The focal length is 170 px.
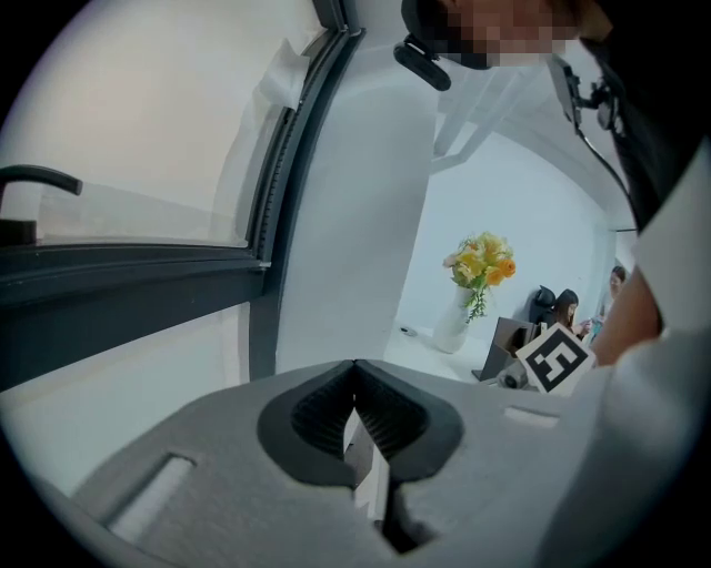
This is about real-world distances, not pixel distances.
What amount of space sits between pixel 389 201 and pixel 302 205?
0.591 feet

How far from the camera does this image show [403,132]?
0.281 meters

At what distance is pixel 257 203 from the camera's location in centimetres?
28.0

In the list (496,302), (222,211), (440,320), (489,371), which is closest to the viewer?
(222,211)

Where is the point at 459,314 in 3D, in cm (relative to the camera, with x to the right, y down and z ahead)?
(29.2, 9.5, 41.9)

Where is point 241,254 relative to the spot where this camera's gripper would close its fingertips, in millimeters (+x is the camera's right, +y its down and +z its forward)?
(-212, -101, 159)

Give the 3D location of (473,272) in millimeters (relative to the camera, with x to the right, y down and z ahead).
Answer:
(278, -20, 344)

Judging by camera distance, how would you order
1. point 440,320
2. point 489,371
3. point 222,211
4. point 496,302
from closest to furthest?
point 222,211, point 489,371, point 440,320, point 496,302

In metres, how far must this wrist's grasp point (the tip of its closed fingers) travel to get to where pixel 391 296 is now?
0.230

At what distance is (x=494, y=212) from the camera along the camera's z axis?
44.37 inches

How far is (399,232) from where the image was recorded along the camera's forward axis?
31.2 cm

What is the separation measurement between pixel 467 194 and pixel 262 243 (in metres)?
1.537

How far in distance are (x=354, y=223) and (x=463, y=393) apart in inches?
12.36

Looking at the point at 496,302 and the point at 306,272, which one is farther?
the point at 496,302

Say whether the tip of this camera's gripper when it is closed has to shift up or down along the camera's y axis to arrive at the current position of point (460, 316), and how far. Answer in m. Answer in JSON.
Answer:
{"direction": "down", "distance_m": 0.047}

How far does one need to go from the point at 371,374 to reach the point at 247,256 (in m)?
0.298

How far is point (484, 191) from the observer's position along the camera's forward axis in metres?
1.118

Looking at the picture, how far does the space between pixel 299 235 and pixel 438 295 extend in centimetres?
124.3

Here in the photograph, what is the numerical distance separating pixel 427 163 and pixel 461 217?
1.180 m

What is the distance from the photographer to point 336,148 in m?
0.306

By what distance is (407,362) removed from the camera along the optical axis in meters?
0.374

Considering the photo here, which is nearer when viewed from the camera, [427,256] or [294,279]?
[294,279]

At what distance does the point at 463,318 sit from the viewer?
0.410 meters

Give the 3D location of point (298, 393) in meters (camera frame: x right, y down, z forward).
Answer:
(-0.025, 0.051, 0.066)

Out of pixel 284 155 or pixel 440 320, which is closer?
pixel 284 155

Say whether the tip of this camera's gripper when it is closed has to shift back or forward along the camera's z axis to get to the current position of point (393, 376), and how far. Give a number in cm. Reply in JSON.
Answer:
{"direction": "back", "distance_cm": 2.7}

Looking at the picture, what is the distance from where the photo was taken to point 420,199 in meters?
0.297
